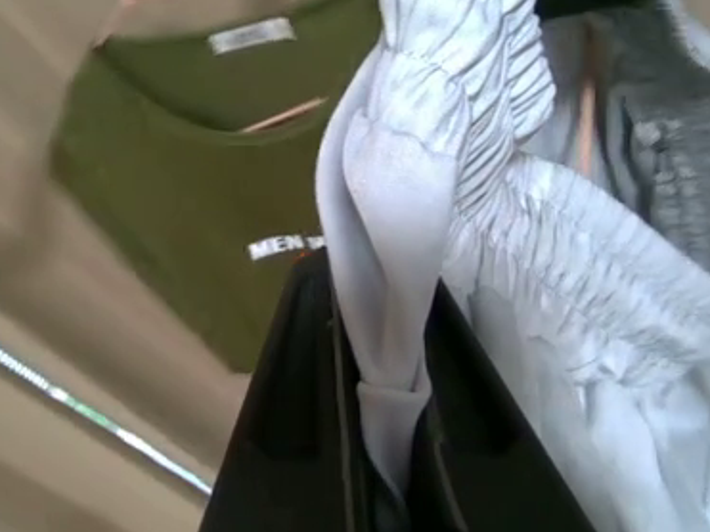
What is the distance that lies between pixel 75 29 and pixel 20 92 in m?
0.090

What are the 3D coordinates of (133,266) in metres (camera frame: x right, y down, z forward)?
(-0.281, 0.001, 0.770)

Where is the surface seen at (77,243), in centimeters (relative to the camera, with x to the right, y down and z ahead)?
(-33.3, -2.6, 72.8)

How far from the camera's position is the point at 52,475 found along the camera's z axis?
0.778 metres

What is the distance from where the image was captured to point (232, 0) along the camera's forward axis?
2.472 ft

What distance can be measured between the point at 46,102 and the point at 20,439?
0.407m

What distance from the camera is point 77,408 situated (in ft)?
2.513

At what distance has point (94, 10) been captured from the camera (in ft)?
2.189

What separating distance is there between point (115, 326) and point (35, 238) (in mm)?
153

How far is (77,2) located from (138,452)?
566mm

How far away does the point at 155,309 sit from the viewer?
0.813m

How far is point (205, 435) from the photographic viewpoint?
0.898 meters

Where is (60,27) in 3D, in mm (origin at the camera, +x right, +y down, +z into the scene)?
(-312, -251, 649)

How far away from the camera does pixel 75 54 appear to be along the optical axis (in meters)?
0.667

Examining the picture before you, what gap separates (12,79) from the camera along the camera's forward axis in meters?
0.632

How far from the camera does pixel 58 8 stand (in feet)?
2.110
